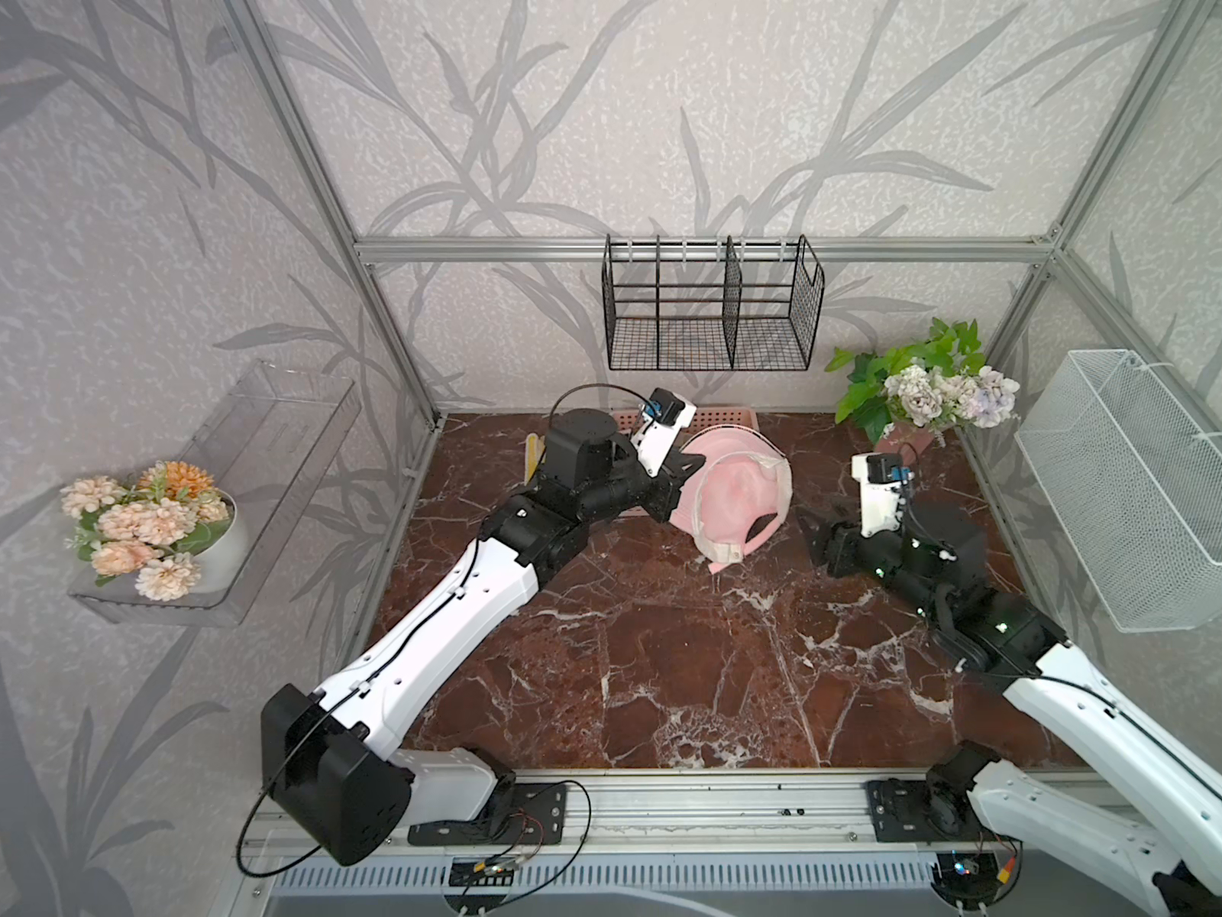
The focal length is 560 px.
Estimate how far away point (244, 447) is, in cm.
74.7
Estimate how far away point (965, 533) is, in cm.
51.3
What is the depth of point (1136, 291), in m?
0.82
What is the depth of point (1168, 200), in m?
0.77
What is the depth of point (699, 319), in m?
1.12
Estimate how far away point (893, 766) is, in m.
0.80
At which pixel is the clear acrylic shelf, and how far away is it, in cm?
(271, 442), 75.3 cm
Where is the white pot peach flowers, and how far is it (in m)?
(167, 532), 0.515 m
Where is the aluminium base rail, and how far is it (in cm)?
(674, 809), 76.6 cm
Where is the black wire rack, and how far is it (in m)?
(671, 305), 1.075 m
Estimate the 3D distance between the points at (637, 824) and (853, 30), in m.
1.09
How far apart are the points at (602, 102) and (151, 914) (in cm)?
113.6
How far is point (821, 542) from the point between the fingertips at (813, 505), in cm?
8.9
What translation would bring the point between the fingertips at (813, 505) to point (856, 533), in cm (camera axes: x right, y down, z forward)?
2.3, 2.2, -10.1
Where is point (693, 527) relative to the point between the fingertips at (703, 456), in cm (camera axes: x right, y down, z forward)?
-1.0, 9.9, 7.4
